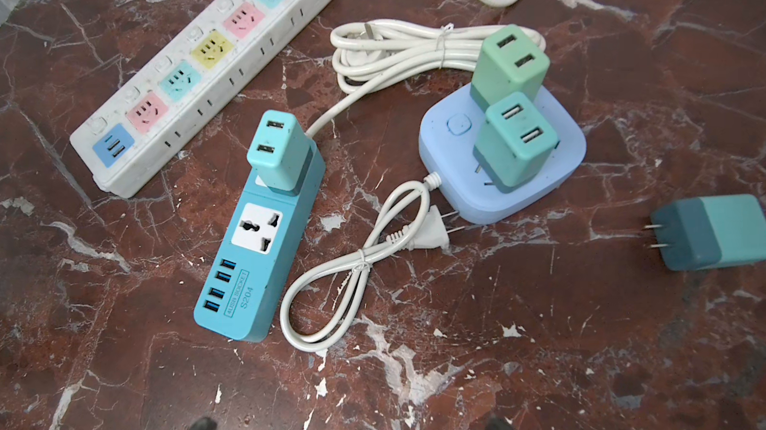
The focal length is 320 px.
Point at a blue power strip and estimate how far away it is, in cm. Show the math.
Position in the image: (247, 275)
Edge pixels: (230, 224), (296, 249)
Apparent size = √((296 − 230)² + (249 − 224)²) = 71 px
True size ≈ 5.5 cm
Depth = focal length × true size ÷ apparent size = 320 × 5.5 ÷ 71 = 24.8 cm
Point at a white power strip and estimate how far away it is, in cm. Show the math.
Position in the image: (180, 89)
Edge pixels: (178, 34), (235, 95)
Apparent size = √((235 − 178)² + (95 − 34)²) = 83 px
True size ≈ 8.3 cm
Depth = focal length × true size ÷ apparent size = 320 × 8.3 ÷ 83 = 32.0 cm
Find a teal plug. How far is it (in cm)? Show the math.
Position in the image: (710, 231)
Edge pixels: (707, 196), (715, 267)
Apparent size = √((715 − 707)² + (267 − 196)²) = 71 px
True size ≈ 4.3 cm
Depth = focal length × true size ÷ apparent size = 320 × 4.3 ÷ 71 = 19.4 cm
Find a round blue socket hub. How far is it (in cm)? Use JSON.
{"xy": [451, 121], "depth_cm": 25.0}
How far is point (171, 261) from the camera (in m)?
0.296
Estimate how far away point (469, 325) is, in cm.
23.8
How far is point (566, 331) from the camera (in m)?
0.226
